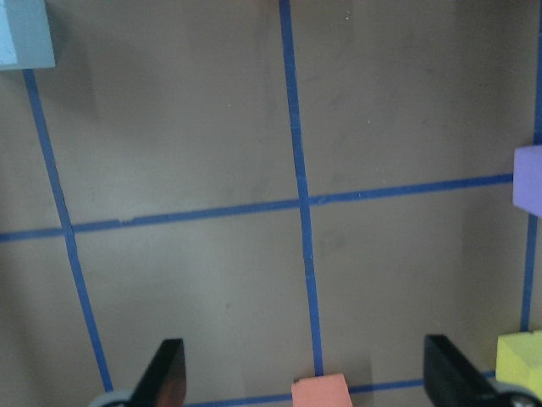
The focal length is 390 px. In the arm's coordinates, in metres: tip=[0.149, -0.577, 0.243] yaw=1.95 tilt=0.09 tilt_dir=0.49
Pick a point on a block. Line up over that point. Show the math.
Block: pixel (324, 390)
Spot straight below the gripper: (282, 211)
Gap right in the picture: about 0.044 m
Gap up in the picture: about -0.201 m
Picture right, in the arm's axes = (cos(yaw), sin(yaw)) = (cos(1.95), sin(1.95)) = (-0.370, 0.929)
Picture up, in the arm's axes = (-sin(yaw), cos(yaw)) = (-0.929, -0.370)
Move = gap right * picture right + gap up * picture up = 0.044 * (-0.370, 0.929) + (-0.201) * (-0.929, -0.370) = (0.170, 0.115) m
Target = tip + move = (0.149, -0.577) + (0.170, 0.115) = (0.319, -0.462) m
Length of the move = sqrt(0.170^2 + 0.115^2) = 0.205 m
Already lined up (within 0.02 m)? 0.205 >= 0.02, so no
